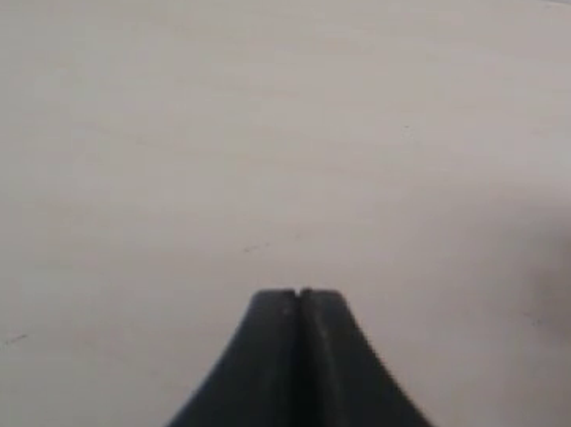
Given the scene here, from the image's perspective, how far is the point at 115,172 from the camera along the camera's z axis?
0.421m

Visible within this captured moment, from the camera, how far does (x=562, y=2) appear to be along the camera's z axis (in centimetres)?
66.9

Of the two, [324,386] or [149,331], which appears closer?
[324,386]

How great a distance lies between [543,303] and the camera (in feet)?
1.249

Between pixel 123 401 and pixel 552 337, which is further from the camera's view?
pixel 552 337

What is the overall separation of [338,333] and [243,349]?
13 mm

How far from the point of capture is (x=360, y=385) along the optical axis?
90 millimetres

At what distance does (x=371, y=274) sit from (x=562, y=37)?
1.110 ft

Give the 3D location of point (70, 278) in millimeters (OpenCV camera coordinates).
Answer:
(-98, 29, 360)

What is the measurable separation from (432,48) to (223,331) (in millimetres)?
320

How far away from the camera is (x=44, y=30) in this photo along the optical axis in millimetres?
529

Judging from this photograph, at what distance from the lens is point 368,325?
35.9 centimetres

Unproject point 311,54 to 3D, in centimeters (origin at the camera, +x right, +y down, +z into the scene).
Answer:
(1.9, -11.4, 54.6)

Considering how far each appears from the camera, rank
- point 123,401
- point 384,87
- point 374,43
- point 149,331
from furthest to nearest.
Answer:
point 374,43
point 384,87
point 149,331
point 123,401

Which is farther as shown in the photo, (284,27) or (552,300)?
(284,27)

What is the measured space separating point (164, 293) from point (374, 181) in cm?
14.4

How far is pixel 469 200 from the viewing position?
43.6cm

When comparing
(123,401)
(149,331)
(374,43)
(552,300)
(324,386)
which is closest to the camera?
(324,386)

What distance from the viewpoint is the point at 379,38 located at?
1.891ft

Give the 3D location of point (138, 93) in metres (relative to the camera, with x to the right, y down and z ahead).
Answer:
(-0.092, -0.075, 0.482)

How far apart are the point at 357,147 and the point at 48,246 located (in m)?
0.188

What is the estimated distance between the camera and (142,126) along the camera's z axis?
1.497ft

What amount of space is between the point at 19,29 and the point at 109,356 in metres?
0.291
